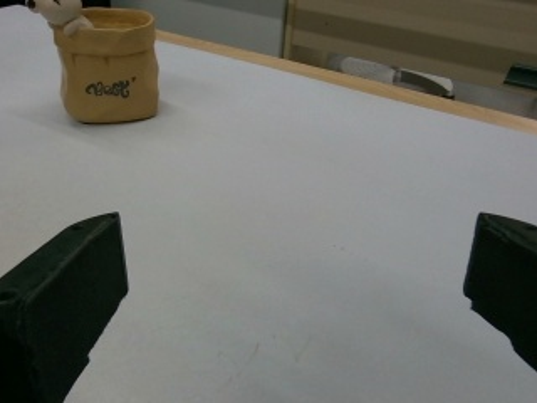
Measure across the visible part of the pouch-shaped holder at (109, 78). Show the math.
Real size ≈ 7.0 cm
Edge pixels: (62, 68), (156, 61)
Apparent size = √((156 − 62)² + (68 − 61)²) = 94 px
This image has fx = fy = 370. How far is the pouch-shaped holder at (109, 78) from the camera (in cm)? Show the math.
Depth = focal length × real size ÷ apparent size = 370 × 7.0 ÷ 94 = 27.6 cm
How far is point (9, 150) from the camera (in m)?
0.27
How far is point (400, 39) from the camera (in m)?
1.29
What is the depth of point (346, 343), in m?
0.17
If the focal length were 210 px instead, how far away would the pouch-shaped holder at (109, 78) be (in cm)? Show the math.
Depth = focal length × real size ÷ apparent size = 210 × 7.0 ÷ 94 = 15.6 cm
